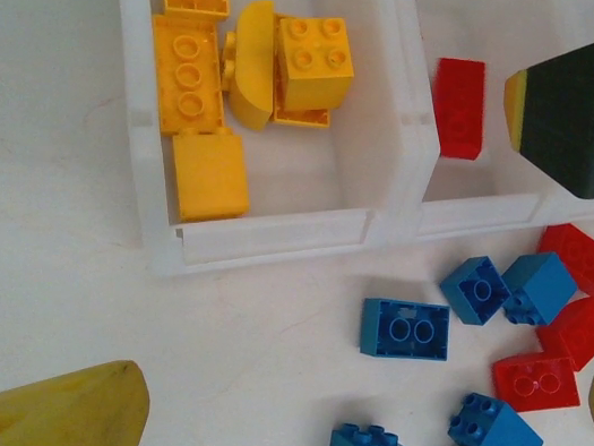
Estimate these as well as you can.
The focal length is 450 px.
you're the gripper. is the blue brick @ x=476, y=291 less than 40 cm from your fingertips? yes
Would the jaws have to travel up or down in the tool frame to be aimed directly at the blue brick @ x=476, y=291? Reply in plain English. To aim directly at the blue brick @ x=476, y=291, the end effector must shift, in its own frame, down.
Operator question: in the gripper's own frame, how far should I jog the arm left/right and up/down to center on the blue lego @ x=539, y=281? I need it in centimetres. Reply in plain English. The in-plane displacement from the gripper axis to the blue lego @ x=539, y=281 amounts to 11.3 cm to the right and 8.9 cm down.
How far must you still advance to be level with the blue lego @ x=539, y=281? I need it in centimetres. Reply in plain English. The axial distance from the jaws to the blue lego @ x=539, y=281 is 17.3 cm.
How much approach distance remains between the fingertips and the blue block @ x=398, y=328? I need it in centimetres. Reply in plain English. The fingertips would draw even with the blue block @ x=398, y=328 after a forward move of 13.5 cm.
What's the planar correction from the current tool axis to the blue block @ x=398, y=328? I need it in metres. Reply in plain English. Aligning the claw with the blue block @ x=398, y=328 in the gripper's frame takes 0.020 m to the right and 0.097 m down.
